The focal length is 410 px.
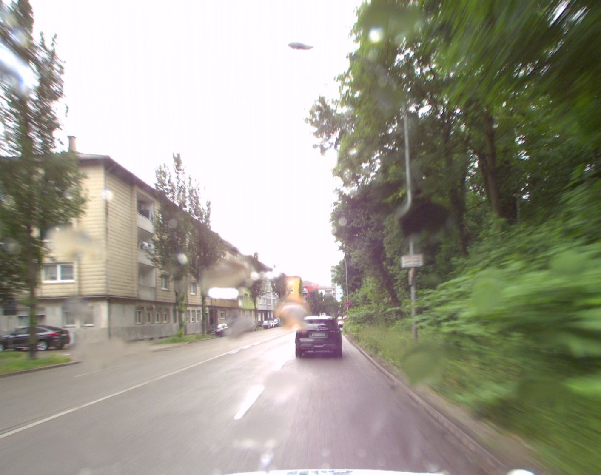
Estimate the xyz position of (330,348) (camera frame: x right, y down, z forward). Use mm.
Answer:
(1073, 3950, 14405)

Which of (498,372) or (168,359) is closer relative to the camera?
(498,372)

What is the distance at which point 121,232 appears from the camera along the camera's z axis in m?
32.5

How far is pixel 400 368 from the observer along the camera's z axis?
412 inches

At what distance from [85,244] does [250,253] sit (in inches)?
1395

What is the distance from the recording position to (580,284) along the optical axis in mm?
3551

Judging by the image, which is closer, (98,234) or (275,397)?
(275,397)

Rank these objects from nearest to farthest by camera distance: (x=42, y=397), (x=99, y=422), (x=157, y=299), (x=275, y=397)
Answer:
(x=99, y=422)
(x=275, y=397)
(x=42, y=397)
(x=157, y=299)

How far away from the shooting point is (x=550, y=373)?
161 inches

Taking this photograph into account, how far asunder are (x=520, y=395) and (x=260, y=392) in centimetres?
537

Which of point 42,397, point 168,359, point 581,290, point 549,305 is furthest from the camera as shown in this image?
point 168,359

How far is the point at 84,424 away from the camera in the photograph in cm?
594

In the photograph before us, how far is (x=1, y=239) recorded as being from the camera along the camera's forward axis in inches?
776

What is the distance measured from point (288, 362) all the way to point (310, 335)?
136cm

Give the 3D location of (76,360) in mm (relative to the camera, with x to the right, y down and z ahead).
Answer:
(-10252, 5589, 18548)

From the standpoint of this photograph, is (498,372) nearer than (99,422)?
Yes

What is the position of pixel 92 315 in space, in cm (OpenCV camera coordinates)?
(-1485, 557, 2947)

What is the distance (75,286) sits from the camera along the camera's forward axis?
1146 inches

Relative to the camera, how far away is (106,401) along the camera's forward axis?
7.74 metres

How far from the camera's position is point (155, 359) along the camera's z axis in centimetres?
1727

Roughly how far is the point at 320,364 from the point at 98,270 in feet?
72.6

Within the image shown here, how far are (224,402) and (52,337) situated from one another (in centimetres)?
2344

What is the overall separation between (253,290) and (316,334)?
4995 centimetres
